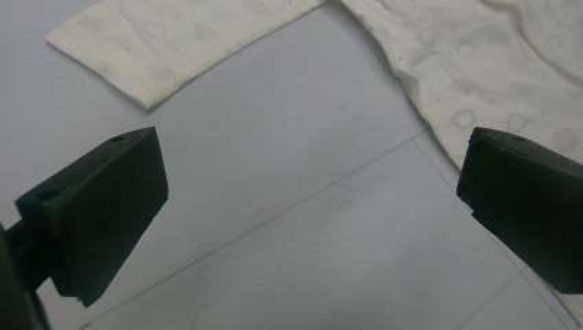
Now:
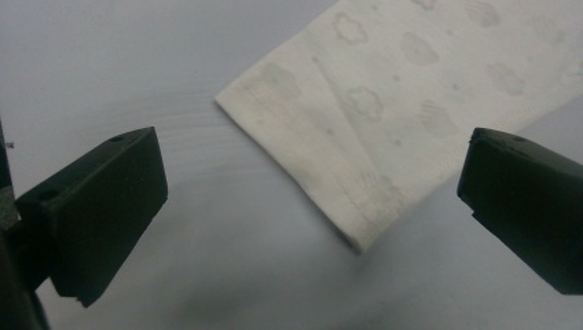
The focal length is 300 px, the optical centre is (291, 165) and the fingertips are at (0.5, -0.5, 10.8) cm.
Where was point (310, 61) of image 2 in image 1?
[116, 12]
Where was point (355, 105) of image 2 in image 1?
[147, 32]
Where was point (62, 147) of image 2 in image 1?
out of view
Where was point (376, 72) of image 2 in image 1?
[163, 13]
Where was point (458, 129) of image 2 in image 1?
[221, 37]
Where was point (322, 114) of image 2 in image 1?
[122, 39]
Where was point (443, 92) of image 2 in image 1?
[210, 19]
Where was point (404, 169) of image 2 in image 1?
[180, 62]
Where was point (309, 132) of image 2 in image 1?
[112, 49]
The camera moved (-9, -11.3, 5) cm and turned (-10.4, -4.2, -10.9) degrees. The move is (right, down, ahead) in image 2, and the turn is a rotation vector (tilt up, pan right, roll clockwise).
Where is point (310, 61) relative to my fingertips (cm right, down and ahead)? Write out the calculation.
Same point in image 1: (116, 12)
Lens distortion: small
Without the rotation = (116, 12) rotated by (10.4, 4.2, 10.9) degrees = (164, -89)
Disparity in y = -89 − 61 = -150 px
Pixels from centre = -89 − 165 = -254 px
Depth = (focal length × move down − pixels from centre × move ahead) / disparity = (300 × (-11.3) − (-254) × 5) / (-150) = (-3390 − (-1270)) / (-150) = -2120 / (-150) = 14.1 cm
Right of the camera = (x − centre x) × depth / focal length = (310 − 291) × 14.1 / 300 = 0.9 cm
Down from the camera = (y − centre y) × depth / focal length = (61 − 165) × 14.1 / 300 = -4.9 cm
Offset = (right, down, depth) − fingertips = (0.9, -4.9, 14.1) − (0.5, -0.5, 10.8) = (0.4, -4.4, 3.3) cm
Between the fingers? no
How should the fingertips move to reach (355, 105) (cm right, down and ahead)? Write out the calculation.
Same point in image 1: (147, 32)
Lens distortion: small
Without the rotation = (147, 32) rotated by (10.4, 4.2, 10.9) degrees = (194, -60)
Disparity in y = -60 − 105 = -165 px
Pixels from centre = -60 − 165 = -225 px
Depth = (focal length × move down − pixels from centre × move ahead) / disparity = (300 × (-11.3) − (-225) × 5) / (-165) = (-3390 − (-1125)) / (-165) = -2265 / (-165) = 13.7 cm
Right of the camera = (x − centre x) × depth / focal length = (355 − 291) × 13.7 / 300 = 2.9 cm
Down from the camera = (y − centre y) × depth / focal length = (105 − 165) × 13.7 / 300 = -2.7 cm
Offset = (right, down, depth) − fingertips = (2.9, -2.7, 13.7) − (0.5, -0.5, 10.8) = (2.4, -2.2, 2.9) cm
Between the fingers? no
